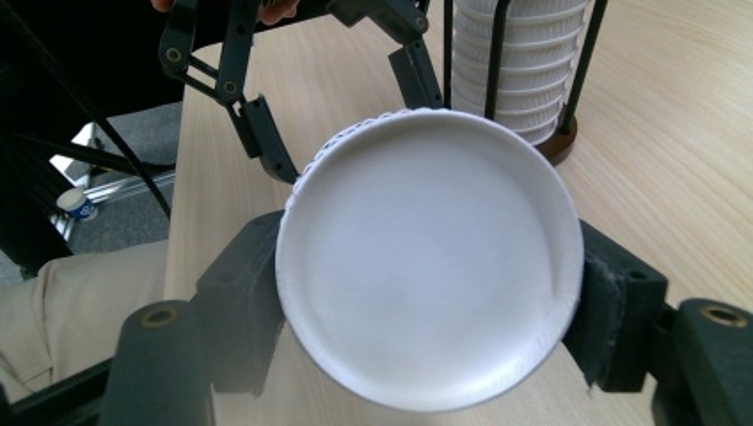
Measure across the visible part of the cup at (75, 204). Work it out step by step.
True size ≈ 11.2 cm
Edge pixels: (67, 193), (86, 218)
Size in pixels = √((86 - 67)² + (218 - 193)²) = 31 px
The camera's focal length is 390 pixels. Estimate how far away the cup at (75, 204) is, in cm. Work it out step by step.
Depth = focal length · true size / size in pixels = 390 · 11.2 / 31 = 140.9 cm
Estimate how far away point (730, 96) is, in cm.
30.2
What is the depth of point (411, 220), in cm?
7.6
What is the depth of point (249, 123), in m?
0.162
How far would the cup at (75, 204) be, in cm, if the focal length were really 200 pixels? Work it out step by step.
Depth = focal length · true size / size in pixels = 200 · 11.2 / 31 = 72.3 cm
